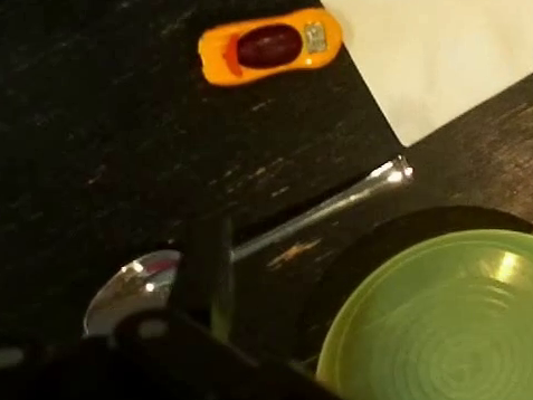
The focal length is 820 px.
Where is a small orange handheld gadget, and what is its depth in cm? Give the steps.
Pixel: (251, 48)
Edge pixels: (201, 60), (340, 33)
Size in the image = √((340 - 201)² + (60 - 33)²) = 142 px
True size ≈ 7.3 cm
Distance from the camera = focal length × true size / size in the image = 820 × 7.3 / 142 = 42.2 cm
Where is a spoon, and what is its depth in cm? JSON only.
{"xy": [137, 288], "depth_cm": 45.2}
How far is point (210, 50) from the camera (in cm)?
42.3
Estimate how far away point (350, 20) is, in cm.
43.0
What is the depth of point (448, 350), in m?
0.48
